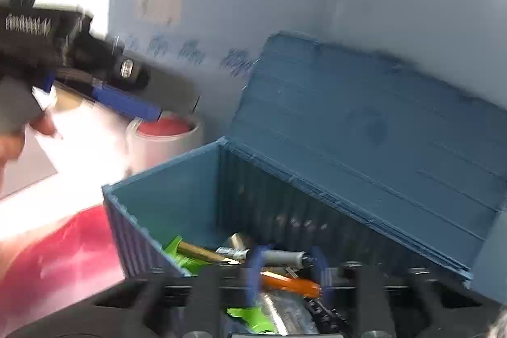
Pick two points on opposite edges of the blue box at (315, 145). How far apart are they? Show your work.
Actual span ≈ 14.3 cm
Opposite edges: (315, 245), (316, 40)
Apparent span = √((316 - 315)² + (245 - 40)²) = 205 px
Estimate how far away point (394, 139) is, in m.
0.171
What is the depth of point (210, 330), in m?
0.060
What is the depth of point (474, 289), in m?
0.191
